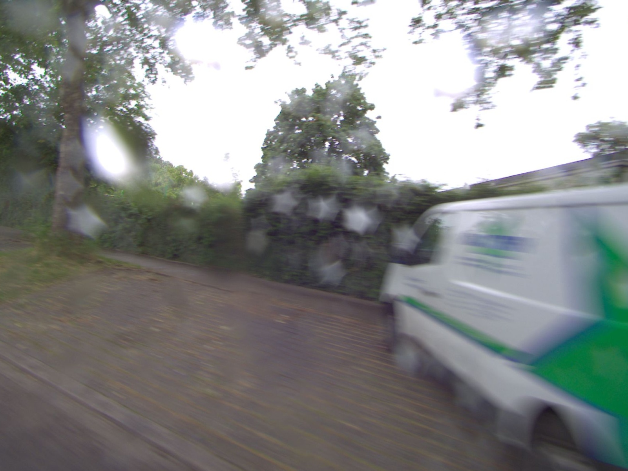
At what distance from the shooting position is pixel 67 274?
25.0 ft

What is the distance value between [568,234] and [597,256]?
261 millimetres

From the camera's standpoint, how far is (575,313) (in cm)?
215

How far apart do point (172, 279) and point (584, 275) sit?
8.11 m

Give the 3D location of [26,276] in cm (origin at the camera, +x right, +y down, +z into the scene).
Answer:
(-530, 73, 695)

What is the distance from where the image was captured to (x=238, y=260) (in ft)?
36.5

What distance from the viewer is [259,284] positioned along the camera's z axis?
30.6 feet

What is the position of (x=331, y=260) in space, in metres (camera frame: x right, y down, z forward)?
(0.42, 0.57, 9.34)

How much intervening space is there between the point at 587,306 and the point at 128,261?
10666 mm

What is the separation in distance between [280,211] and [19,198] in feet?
48.6

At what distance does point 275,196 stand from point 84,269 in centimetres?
476

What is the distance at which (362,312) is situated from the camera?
23.9ft

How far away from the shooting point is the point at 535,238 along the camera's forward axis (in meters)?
2.60

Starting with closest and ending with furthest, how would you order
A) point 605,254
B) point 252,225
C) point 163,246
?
point 605,254 < point 252,225 < point 163,246

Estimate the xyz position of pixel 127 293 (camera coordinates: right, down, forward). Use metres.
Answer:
(-3.39, 1.02, 6.92)

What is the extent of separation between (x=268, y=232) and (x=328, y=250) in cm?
169

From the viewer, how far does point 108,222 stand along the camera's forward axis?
46.7ft

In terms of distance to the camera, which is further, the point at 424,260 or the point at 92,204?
the point at 92,204

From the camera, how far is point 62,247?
8585 mm

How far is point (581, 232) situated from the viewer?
2.23 meters

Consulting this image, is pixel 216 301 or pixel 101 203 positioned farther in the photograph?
pixel 101 203

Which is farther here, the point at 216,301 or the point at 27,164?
the point at 27,164

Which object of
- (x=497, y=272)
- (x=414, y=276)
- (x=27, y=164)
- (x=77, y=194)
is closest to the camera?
(x=497, y=272)
